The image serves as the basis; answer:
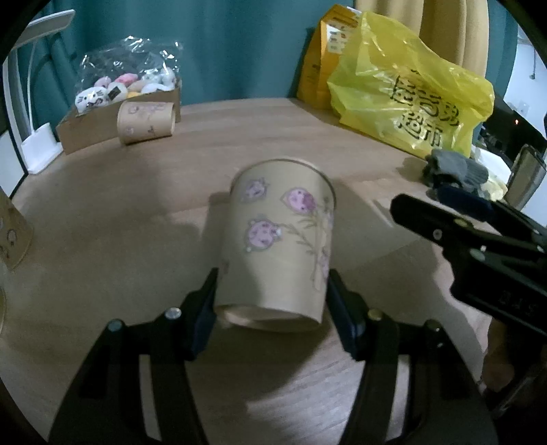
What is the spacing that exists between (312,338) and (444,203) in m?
0.156

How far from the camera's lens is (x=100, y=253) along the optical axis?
135mm

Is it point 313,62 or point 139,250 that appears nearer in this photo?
point 139,250

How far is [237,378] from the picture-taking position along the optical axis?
0.313 ft

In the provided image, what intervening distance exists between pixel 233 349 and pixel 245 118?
1.128ft

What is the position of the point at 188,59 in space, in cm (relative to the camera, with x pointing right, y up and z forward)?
(-17.9, 34.9, 32.1)

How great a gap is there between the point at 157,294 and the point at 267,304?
3.60 inches

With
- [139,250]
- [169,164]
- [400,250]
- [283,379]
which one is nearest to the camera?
[283,379]

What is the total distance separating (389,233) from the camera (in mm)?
180

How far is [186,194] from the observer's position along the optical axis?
19.1 centimetres

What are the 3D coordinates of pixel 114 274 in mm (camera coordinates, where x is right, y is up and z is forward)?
(-123, -40, 126)

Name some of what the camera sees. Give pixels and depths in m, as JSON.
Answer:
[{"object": "tan paper cup", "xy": [280, 240], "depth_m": 0.093}, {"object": "wooden table", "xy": [137, 223], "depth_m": 0.162}]

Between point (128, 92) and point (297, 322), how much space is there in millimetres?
407

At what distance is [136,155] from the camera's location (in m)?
0.236

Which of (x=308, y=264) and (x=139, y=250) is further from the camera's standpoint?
(x=139, y=250)

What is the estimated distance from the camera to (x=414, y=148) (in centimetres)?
29.6

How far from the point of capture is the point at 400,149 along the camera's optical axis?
0.316 meters

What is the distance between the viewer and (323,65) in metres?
0.332
